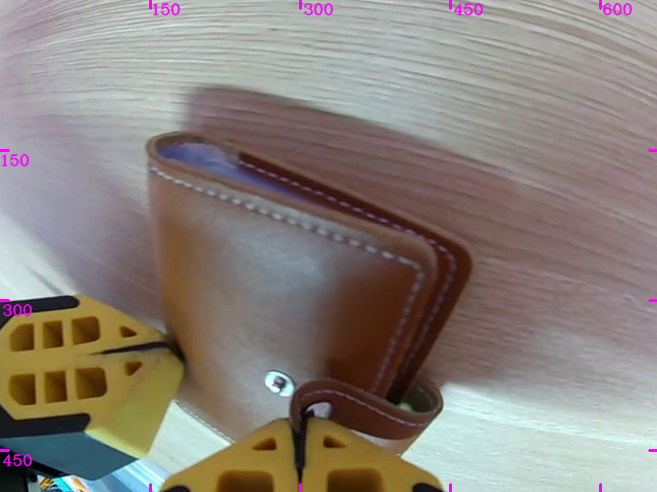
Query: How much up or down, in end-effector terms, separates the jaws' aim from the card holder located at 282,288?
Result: 3.7 cm up
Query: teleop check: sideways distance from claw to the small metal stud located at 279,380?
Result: 0.6 cm to the left
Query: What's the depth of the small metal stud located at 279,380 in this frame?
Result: Approx. 9.9 cm
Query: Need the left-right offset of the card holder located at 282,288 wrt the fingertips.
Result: 0.5 cm to the left
